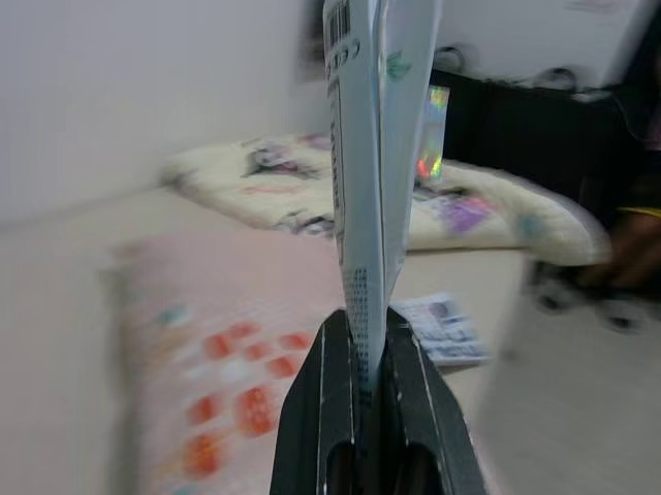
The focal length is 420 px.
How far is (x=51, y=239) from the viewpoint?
31.10 inches

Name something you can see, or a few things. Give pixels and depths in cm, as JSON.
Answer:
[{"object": "thin pale-blue packet", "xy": [367, 155], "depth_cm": 8.8}]

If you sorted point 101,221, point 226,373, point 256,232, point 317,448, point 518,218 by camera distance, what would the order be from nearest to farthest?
1. point 317,448
2. point 226,373
3. point 256,232
4. point 101,221
5. point 518,218

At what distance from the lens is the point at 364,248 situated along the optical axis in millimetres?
87

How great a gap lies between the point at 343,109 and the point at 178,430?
398mm

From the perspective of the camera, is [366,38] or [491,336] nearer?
[366,38]

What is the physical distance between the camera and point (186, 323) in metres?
0.506

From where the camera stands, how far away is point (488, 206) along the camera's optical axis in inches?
42.67

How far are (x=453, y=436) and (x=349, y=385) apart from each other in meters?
0.019

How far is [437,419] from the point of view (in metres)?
0.071

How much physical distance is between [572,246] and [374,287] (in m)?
1.178

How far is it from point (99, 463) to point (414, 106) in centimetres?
53.2

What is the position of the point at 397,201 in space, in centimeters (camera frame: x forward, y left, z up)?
(9.1, -1.3, 1.1)

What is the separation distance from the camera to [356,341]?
0.086 metres

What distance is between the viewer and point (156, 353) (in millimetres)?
495

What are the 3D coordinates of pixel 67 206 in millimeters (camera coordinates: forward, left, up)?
(874, 555, 93)

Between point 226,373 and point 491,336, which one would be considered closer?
point 226,373

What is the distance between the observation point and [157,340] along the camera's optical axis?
511 millimetres
